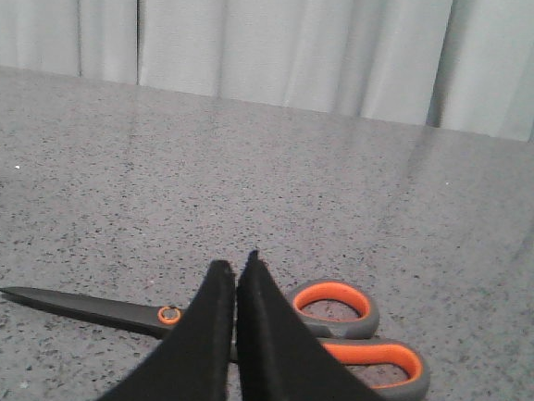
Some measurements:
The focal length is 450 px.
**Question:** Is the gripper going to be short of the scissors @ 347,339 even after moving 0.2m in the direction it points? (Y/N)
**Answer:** N

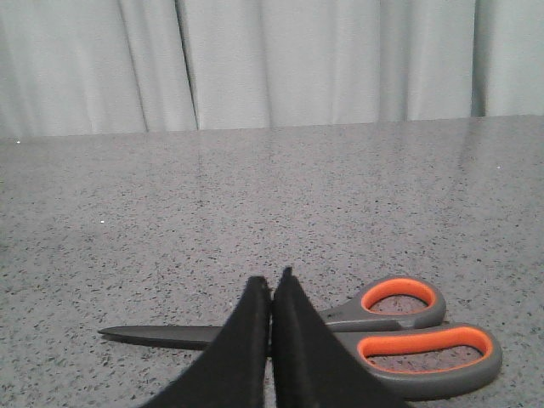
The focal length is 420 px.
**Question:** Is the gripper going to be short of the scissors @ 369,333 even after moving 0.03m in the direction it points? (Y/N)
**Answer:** Y

